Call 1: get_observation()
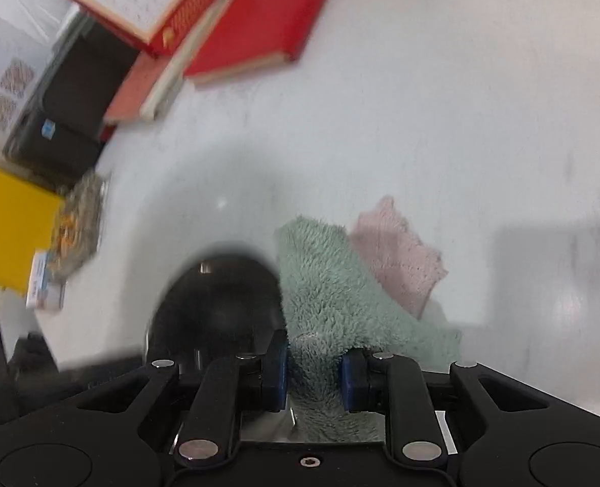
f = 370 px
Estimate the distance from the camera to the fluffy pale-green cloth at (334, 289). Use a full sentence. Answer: The picture puts the fluffy pale-green cloth at (334, 289) at a depth of 12.8 cm.
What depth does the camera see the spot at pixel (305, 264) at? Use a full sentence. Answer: In this image, the depth of the spot at pixel (305, 264) is roughly 13.6 cm.
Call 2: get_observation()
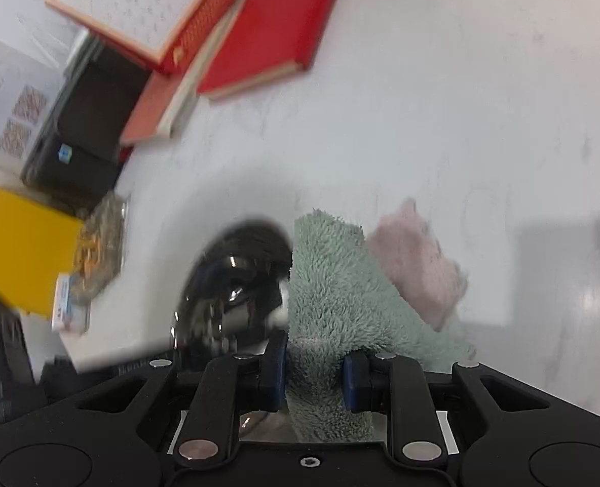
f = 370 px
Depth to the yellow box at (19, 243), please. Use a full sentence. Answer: The depth of the yellow box at (19, 243) is 52.8 cm.
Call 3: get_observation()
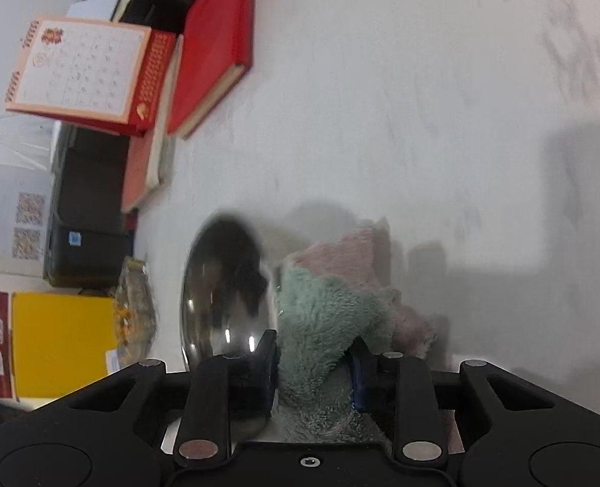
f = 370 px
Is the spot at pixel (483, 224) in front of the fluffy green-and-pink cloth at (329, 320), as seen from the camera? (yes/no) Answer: No.
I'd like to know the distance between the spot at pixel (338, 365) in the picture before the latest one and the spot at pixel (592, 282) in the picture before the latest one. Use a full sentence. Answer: The spot at pixel (338, 365) in the picture before the latest one and the spot at pixel (592, 282) in the picture before the latest one sit about 13.2 cm from each other.
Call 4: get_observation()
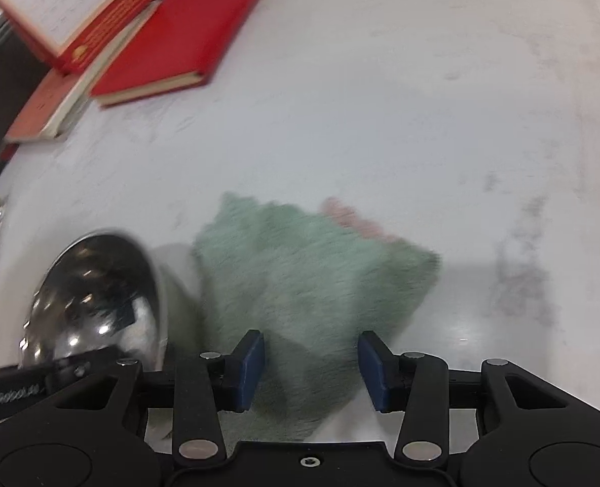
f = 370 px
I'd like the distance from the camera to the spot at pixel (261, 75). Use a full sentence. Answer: In this image, the depth of the spot at pixel (261, 75) is roughly 30.8 cm.
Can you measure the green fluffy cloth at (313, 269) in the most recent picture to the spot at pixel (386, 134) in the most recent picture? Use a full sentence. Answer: Measured point to point, the green fluffy cloth at (313, 269) in the most recent picture and the spot at pixel (386, 134) in the most recent picture are 10.0 cm apart.
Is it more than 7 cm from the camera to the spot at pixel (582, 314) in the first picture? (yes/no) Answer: Yes.
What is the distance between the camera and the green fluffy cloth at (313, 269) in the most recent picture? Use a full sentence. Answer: The green fluffy cloth at (313, 269) in the most recent picture lies at roughly 21.1 cm from the camera.
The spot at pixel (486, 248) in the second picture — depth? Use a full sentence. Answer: The spot at pixel (486, 248) in the second picture appears at a camera distance of 18.6 cm.
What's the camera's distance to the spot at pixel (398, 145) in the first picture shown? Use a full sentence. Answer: The camera is separated from the spot at pixel (398, 145) in the first picture shown by 24.0 cm.
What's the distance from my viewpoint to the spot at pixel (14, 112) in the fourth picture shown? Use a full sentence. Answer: The spot at pixel (14, 112) in the fourth picture shown is at a depth of 46.1 cm.
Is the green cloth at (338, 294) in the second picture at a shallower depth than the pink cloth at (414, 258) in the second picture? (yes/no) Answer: Yes.
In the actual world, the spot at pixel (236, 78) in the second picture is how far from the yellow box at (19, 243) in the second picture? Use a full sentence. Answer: Measured in 3D, the distance from the spot at pixel (236, 78) in the second picture to the yellow box at (19, 243) in the second picture is 47.6 cm.
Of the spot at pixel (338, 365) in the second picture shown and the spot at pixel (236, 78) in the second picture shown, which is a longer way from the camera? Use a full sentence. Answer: Looking at the spot at pixel (338, 365) in the second picture shown and the spot at pixel (236, 78) in the second picture shown, the one further back is the spot at pixel (236, 78) in the second picture shown.
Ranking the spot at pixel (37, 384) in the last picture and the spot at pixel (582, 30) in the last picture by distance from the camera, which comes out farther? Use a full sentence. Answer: Out of the spot at pixel (37, 384) in the last picture and the spot at pixel (582, 30) in the last picture, the one further from the camera is the spot at pixel (582, 30) in the last picture.
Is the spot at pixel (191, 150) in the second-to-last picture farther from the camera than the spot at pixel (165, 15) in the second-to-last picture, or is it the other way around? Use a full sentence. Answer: Of the spot at pixel (191, 150) in the second-to-last picture and the spot at pixel (165, 15) in the second-to-last picture, the one farther from the camera is the spot at pixel (165, 15) in the second-to-last picture.
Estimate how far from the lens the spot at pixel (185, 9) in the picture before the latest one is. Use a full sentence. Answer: The spot at pixel (185, 9) in the picture before the latest one is at a depth of 65.8 cm.
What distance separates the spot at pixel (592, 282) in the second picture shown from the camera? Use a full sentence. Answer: From the lens, the spot at pixel (592, 282) in the second picture shown is about 14.2 cm away.
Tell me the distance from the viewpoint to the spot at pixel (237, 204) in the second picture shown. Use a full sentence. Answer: By my estimate, the spot at pixel (237, 204) in the second picture shown is 34.5 cm from the camera.
